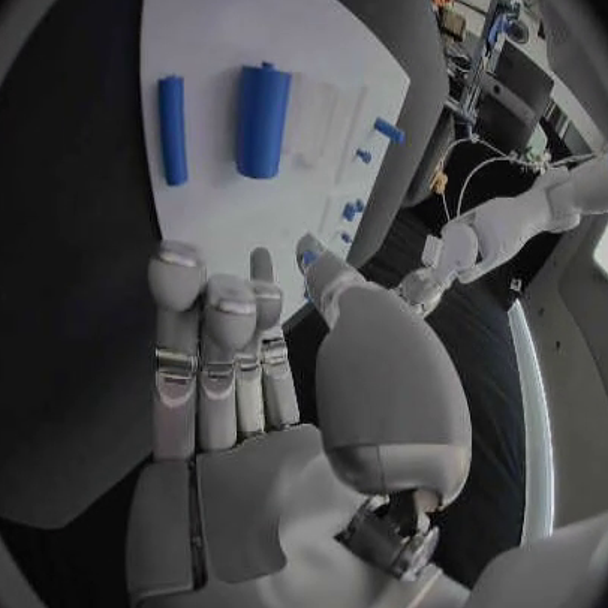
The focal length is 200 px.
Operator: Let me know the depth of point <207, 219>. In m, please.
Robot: 0.146 m
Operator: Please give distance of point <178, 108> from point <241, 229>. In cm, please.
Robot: 11.2 cm
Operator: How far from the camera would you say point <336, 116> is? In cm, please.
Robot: 18.2 cm
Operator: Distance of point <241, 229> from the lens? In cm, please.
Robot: 18.3 cm
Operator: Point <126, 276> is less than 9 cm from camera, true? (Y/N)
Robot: N
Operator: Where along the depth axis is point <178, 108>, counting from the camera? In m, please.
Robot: 0.074 m
